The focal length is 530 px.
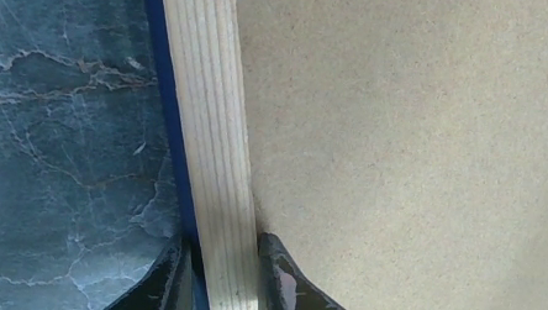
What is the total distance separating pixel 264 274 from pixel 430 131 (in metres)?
0.073

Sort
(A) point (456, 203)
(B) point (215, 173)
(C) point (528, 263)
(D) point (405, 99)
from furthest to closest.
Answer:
1. (C) point (528, 263)
2. (A) point (456, 203)
3. (D) point (405, 99)
4. (B) point (215, 173)

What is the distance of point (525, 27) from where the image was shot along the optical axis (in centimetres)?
16.0

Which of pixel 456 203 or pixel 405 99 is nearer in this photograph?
pixel 405 99

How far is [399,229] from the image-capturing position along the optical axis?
172 millimetres

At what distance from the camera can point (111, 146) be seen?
12.8 cm

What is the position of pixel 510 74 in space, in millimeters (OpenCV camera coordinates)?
(70, -24, 165)

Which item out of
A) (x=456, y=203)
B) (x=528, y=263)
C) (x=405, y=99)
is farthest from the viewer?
(x=528, y=263)

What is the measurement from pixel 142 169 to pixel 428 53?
0.083m

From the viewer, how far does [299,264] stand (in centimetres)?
16.1

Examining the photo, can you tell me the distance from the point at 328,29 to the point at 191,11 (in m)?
0.037

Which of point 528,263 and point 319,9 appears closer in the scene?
point 319,9

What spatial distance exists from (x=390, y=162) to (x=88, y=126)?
0.086 meters

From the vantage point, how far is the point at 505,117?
0.171 meters

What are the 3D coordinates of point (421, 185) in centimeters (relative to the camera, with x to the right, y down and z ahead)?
(4.5, 1.0, 16.8)

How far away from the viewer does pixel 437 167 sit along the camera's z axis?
16.7 cm

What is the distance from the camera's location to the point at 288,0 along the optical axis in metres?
0.126

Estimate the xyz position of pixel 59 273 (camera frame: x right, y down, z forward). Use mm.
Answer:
(-57, 31, 136)

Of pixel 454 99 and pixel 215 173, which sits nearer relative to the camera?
pixel 215 173

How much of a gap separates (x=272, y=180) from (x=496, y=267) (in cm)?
10.6

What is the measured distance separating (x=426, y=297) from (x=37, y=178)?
13.7 cm

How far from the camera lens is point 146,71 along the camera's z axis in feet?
0.408

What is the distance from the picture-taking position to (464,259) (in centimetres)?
19.2
